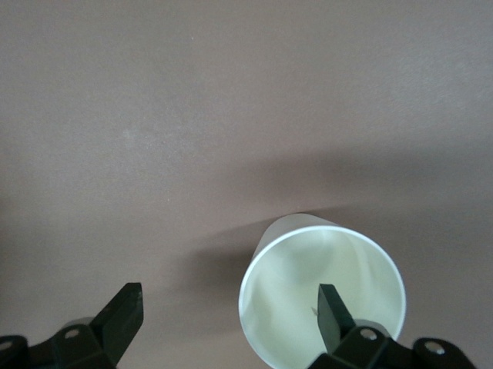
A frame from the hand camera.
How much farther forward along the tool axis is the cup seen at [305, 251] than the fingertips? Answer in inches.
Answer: around 2.1 in
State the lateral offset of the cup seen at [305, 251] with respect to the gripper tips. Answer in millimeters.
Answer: 51 mm right
